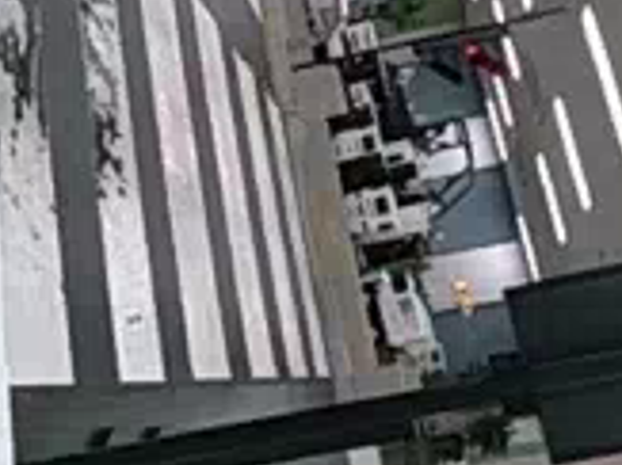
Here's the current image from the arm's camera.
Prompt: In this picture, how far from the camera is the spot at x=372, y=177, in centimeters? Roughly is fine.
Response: Estimated at 906 cm.

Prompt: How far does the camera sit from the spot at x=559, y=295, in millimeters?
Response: Its depth is about 1673 mm.

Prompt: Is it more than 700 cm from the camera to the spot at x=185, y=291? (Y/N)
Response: N

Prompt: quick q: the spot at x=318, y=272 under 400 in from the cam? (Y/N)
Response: Y

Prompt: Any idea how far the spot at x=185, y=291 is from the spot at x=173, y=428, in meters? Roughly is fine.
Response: It's about 0.62 m.

